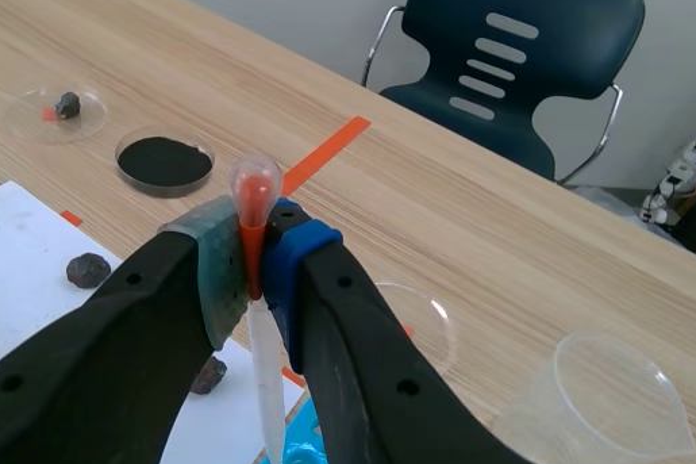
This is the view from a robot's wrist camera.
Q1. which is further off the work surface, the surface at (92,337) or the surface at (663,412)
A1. It's the surface at (92,337).

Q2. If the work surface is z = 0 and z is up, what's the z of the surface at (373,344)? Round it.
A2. Its height is 27 centimetres.

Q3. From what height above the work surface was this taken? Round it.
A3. It's 33 centimetres up.

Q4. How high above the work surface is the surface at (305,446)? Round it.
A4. It's 3 centimetres up.

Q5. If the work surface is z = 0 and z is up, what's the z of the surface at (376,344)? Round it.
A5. Its height is 27 centimetres.

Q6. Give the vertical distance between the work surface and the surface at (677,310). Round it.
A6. It's 0 centimetres up.

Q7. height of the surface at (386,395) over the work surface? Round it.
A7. Its height is 27 centimetres.

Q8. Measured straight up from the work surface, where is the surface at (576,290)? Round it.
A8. Its height is 0 centimetres.

